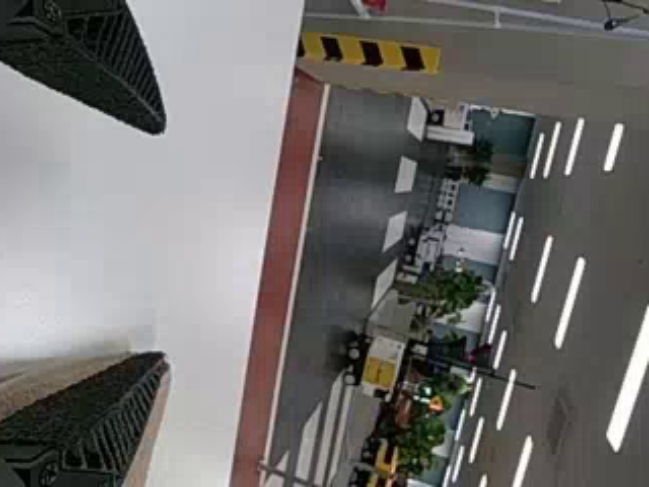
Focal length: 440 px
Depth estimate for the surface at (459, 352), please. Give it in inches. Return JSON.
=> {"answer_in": 259.8}
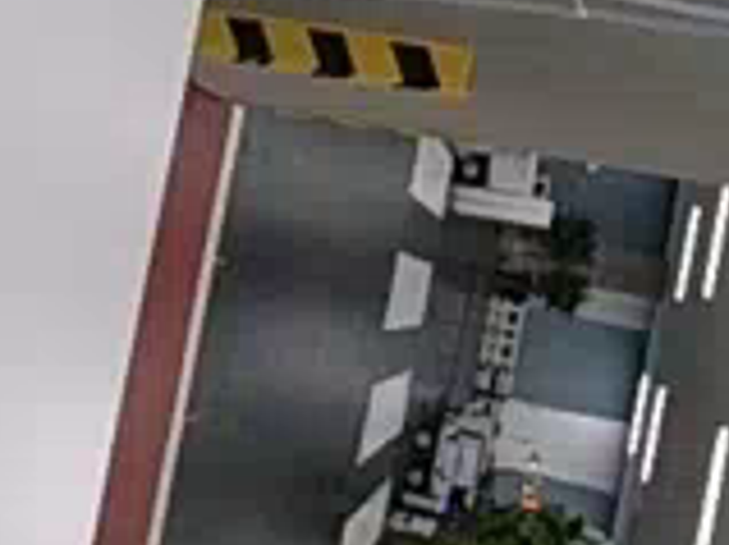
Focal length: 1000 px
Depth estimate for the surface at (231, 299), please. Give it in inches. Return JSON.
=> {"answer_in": 145.9}
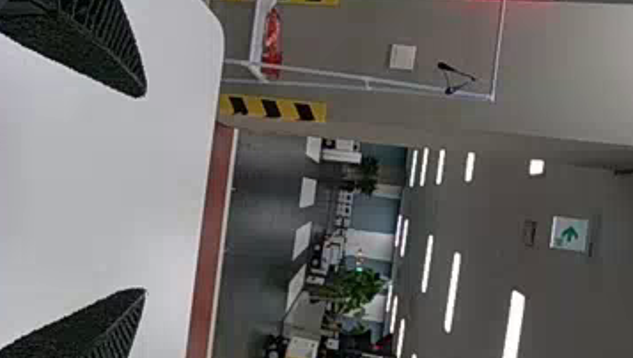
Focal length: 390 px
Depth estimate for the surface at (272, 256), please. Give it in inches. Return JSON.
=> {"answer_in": 204.5}
